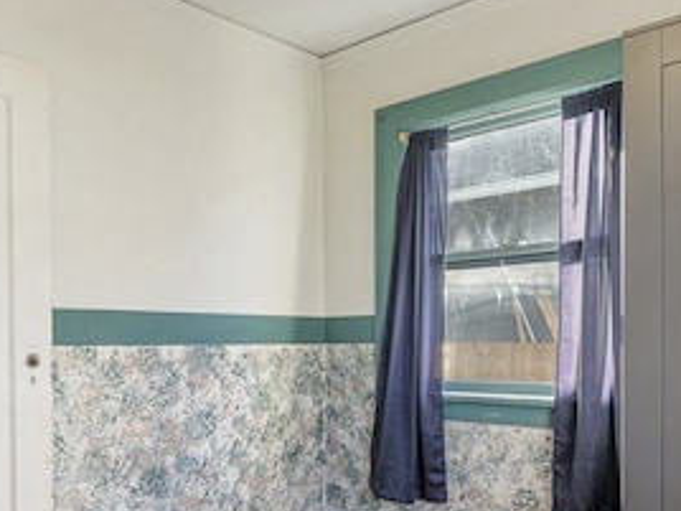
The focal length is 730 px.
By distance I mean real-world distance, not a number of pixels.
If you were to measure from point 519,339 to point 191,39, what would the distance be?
204 cm

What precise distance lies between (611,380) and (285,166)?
1.94m

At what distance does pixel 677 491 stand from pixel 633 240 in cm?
80

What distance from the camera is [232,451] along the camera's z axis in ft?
11.1

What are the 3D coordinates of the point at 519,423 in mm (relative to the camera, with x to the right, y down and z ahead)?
(789, 754, 3197)

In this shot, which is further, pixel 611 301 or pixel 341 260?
pixel 341 260

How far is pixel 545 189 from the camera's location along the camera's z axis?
3335 millimetres

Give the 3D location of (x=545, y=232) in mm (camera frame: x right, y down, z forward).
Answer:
(895, -82, 3300)

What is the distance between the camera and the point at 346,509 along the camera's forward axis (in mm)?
3760

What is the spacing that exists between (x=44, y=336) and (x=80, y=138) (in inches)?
32.7

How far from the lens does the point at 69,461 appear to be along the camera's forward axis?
2782 mm

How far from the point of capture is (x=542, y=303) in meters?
3.29

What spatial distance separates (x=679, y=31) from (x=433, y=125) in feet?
4.60

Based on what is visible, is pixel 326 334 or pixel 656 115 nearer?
pixel 656 115

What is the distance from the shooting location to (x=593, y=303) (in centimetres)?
293

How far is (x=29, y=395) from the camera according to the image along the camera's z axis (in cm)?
264

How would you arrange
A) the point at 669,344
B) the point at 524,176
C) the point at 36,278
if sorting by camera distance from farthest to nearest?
the point at 524,176 → the point at 36,278 → the point at 669,344

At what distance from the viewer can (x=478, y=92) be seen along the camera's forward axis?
11.4 feet

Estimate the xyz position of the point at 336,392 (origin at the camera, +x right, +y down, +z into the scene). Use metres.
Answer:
(-0.03, 0.76, 3.89)

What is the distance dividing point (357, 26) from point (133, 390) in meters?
2.08

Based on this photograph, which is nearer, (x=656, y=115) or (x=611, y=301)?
(x=656, y=115)

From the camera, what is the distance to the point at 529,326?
3.32 meters

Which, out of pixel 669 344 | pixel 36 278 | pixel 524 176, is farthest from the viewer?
pixel 524 176
